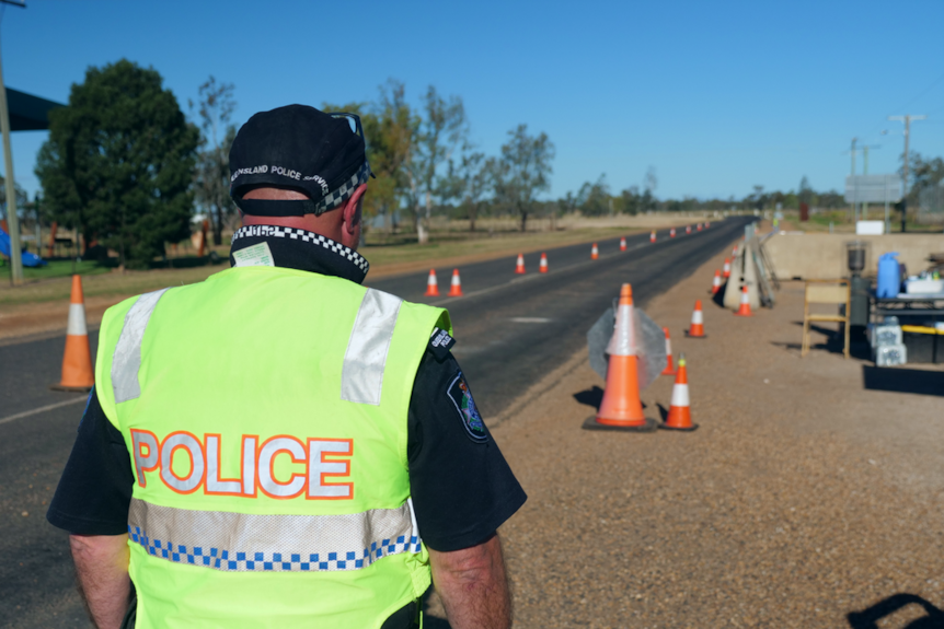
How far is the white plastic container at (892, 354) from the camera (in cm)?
928.1
